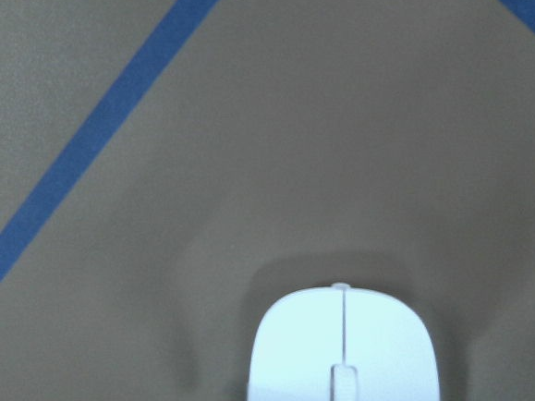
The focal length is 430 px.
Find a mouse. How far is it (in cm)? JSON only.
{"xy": [339, 341], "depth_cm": 13.7}
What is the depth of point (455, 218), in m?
0.15
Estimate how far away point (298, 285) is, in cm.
15.6
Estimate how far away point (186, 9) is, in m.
0.14
